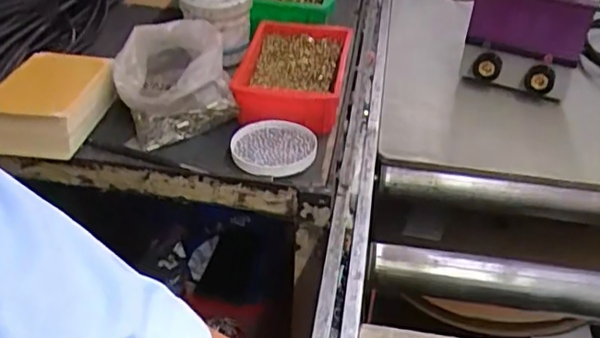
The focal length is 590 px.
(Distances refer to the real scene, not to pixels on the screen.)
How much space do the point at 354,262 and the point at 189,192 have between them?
0.661 ft

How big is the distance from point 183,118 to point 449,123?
0.345m

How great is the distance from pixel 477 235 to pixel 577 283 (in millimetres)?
238

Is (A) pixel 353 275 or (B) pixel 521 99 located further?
(B) pixel 521 99

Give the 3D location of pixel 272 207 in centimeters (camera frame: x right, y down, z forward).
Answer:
(-3.0, 4.2, 65.2)

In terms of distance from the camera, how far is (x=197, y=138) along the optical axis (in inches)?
27.38

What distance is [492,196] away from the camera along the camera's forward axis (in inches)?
28.16

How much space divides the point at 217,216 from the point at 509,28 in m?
0.582

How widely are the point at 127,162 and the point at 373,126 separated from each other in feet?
1.030

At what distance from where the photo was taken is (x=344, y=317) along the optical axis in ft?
1.742

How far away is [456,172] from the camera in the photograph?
0.712 metres

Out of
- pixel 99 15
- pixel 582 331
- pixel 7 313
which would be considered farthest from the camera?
pixel 99 15

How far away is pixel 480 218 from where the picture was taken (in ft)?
2.531

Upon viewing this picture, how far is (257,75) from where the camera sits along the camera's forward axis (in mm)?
738

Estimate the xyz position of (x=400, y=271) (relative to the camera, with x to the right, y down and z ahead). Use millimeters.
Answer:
(103, 105, 610)

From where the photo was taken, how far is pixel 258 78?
2.400 feet

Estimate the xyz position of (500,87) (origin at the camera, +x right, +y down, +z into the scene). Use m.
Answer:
(0.278, -0.113, 0.822)

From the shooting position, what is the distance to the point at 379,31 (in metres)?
0.929

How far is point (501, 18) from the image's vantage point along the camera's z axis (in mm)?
710

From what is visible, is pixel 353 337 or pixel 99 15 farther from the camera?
pixel 99 15

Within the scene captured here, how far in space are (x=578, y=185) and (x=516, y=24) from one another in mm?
205

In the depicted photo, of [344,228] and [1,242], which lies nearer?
[1,242]

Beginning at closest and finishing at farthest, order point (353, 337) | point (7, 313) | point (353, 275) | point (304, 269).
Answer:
point (7, 313)
point (353, 337)
point (353, 275)
point (304, 269)
